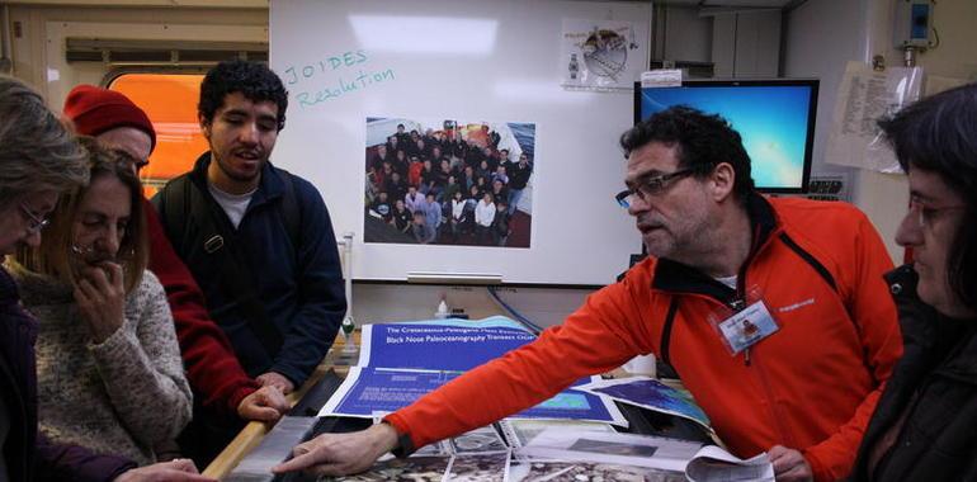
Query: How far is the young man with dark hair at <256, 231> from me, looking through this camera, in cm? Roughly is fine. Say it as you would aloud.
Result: one hundred fifty-five centimetres
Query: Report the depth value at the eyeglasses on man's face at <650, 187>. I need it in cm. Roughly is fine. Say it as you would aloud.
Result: one hundred twenty-eight centimetres
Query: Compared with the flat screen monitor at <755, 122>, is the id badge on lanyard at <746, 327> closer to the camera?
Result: yes
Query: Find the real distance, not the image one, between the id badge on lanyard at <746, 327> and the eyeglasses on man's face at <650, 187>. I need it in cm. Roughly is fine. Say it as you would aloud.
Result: twenty-seven centimetres
